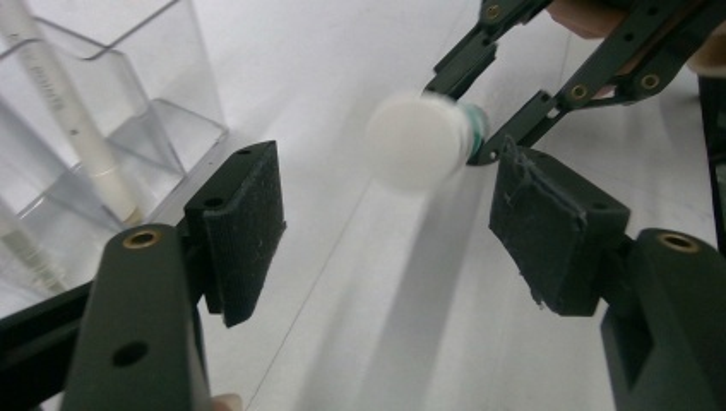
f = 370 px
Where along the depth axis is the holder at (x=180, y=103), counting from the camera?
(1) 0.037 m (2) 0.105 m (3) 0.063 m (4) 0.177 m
4
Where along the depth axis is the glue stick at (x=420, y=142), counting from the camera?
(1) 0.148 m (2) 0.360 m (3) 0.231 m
1
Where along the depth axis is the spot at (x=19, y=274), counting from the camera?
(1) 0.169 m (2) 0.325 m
1
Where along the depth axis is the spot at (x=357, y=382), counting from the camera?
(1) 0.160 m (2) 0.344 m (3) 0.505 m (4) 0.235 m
1
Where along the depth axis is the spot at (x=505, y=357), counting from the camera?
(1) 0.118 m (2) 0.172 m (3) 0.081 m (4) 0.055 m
2
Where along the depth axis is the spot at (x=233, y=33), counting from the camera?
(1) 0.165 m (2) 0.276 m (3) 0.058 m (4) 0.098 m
2
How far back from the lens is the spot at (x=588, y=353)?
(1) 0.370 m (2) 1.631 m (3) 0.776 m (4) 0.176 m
4
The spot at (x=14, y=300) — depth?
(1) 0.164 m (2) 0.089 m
1
